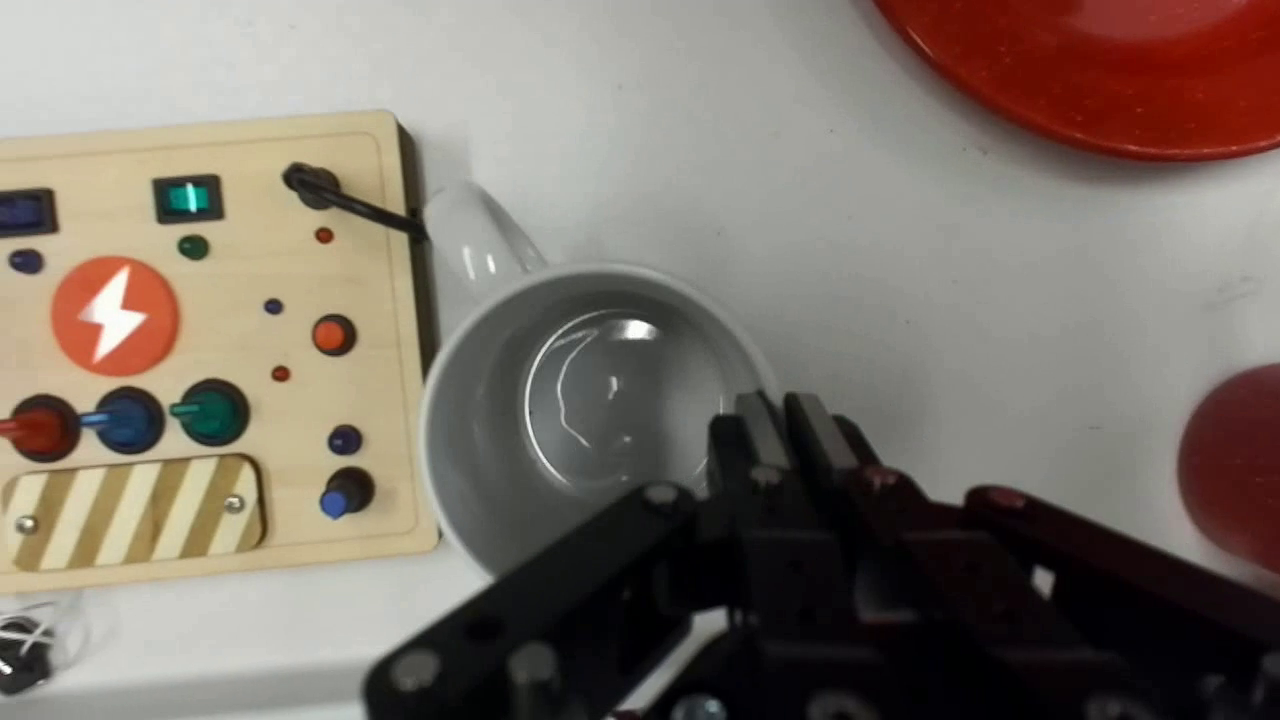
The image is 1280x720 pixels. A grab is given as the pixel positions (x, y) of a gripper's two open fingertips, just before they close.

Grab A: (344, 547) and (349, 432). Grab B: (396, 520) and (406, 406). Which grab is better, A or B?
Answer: A

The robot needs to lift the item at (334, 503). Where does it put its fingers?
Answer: [[297, 506], [399, 478]]

